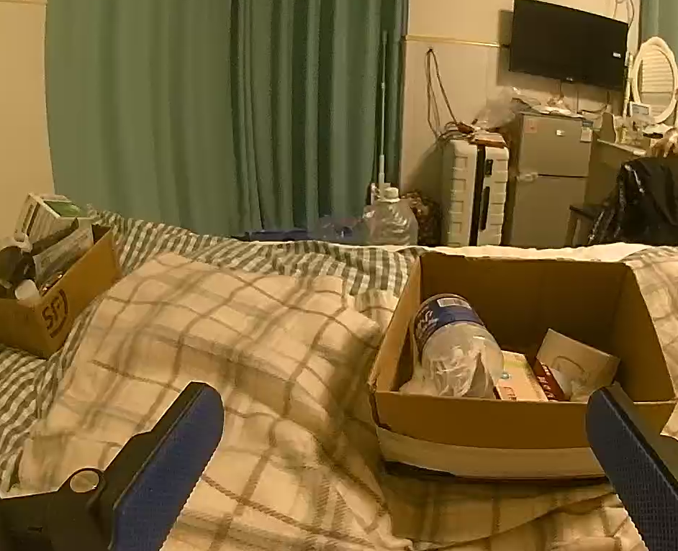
Find a plaid blanket. Give the pixel, then the depth in cm. -> <248, 345>, 37 cm
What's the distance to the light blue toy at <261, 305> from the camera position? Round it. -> Not visible.
Can you tell how far the open cardboard box at <528, 419> is from the camera? Round it. -> Approx. 26 cm.
Locate a smaller cardboard box and estimate the distance from the camera (cm). -> <50, 302>, 49 cm
